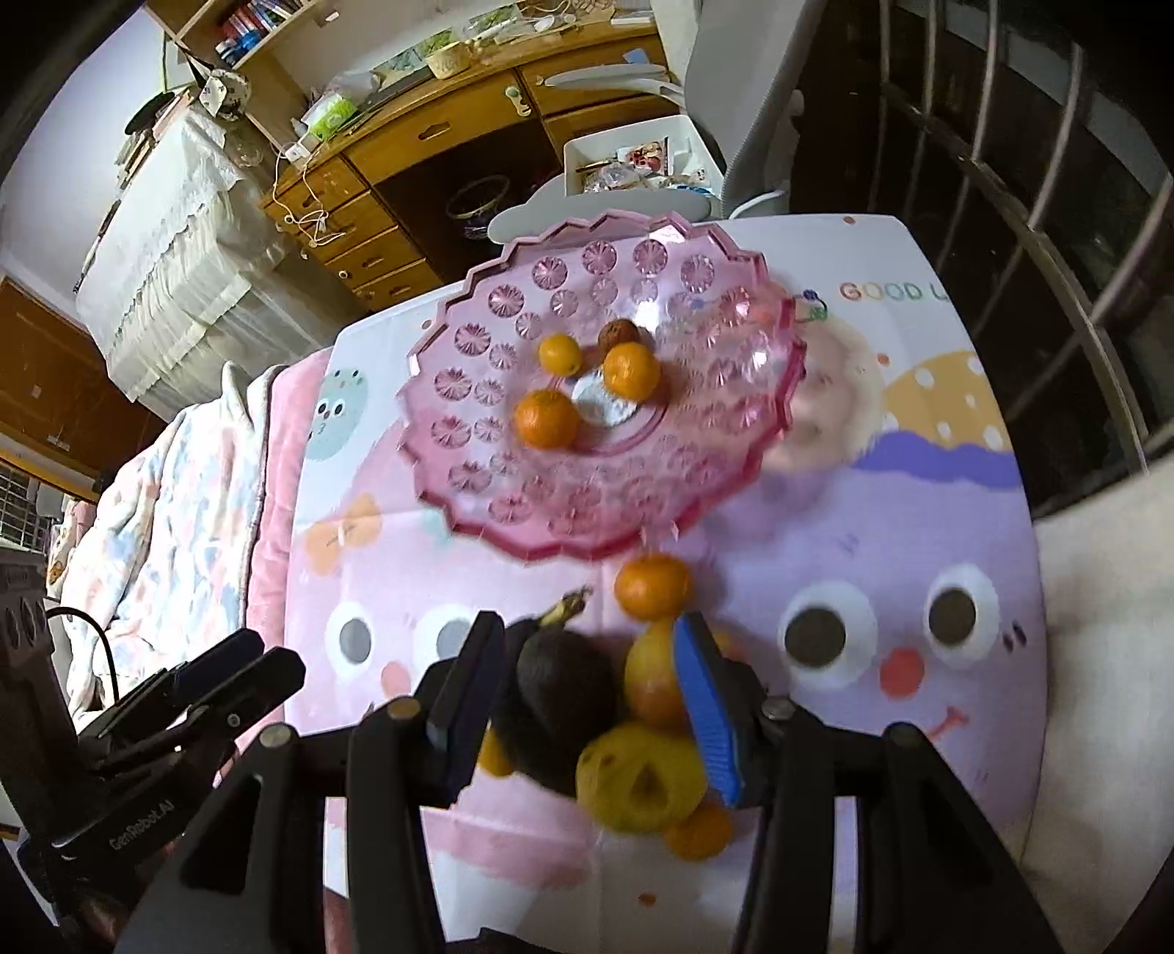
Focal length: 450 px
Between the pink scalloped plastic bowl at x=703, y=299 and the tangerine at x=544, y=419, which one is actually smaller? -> tangerine
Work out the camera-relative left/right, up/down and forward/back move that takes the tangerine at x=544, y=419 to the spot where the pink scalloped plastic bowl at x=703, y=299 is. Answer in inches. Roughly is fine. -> 5 to the right / 4 up / 0 back
